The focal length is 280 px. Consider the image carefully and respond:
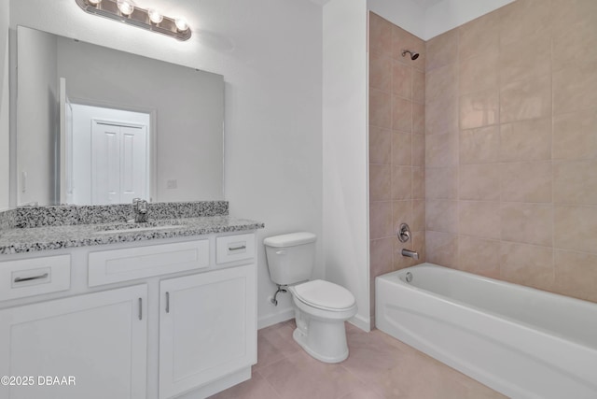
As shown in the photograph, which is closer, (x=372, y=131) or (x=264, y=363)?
(x=264, y=363)

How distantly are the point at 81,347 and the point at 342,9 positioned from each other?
107 inches

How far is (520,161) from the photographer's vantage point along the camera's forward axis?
1.94 metres

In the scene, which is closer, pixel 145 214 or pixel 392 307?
pixel 145 214

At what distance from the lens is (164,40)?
1761 mm

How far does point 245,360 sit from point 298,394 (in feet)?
1.11

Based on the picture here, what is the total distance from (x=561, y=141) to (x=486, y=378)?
4.99ft

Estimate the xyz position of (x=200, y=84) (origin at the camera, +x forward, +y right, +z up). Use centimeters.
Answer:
(189, -67, 78)

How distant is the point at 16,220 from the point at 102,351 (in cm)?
82

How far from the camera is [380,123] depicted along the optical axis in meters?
2.18

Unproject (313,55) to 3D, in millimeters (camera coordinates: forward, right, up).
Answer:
(2426, 135, 1261)

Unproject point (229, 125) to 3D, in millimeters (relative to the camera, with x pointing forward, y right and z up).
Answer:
(2004, -504, 534)

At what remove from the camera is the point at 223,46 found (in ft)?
6.46

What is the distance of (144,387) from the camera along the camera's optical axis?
4.02 feet

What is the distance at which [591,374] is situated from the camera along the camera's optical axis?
1215mm

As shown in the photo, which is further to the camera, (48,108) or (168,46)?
(168,46)

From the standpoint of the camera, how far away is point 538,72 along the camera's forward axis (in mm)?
1855

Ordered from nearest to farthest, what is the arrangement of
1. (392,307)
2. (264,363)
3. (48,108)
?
(48,108) < (264,363) < (392,307)

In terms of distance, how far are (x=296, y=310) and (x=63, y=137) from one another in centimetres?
182

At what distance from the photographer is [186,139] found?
1.86m

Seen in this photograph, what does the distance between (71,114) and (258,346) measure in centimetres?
183

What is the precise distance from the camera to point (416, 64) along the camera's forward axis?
2.45m

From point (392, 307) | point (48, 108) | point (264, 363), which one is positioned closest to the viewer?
point (48, 108)
